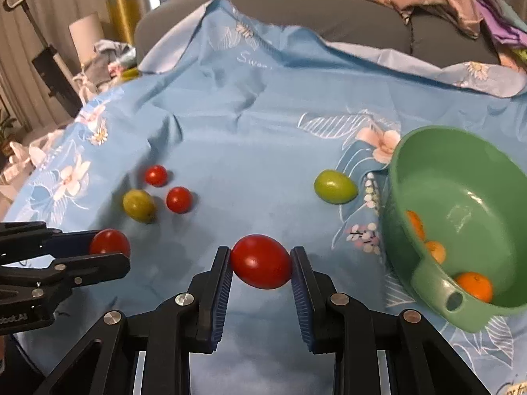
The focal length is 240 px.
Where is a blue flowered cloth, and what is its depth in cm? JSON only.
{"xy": [245, 107], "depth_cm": 35.1}
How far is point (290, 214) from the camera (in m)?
0.246
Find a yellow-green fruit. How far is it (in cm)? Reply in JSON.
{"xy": [139, 206], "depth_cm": 23.6}
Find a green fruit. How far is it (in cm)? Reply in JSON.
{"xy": [331, 186], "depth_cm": 23.7}
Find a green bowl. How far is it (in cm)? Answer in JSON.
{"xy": [441, 170], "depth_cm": 22.7}
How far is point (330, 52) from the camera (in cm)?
47.0
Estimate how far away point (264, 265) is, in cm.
10.5
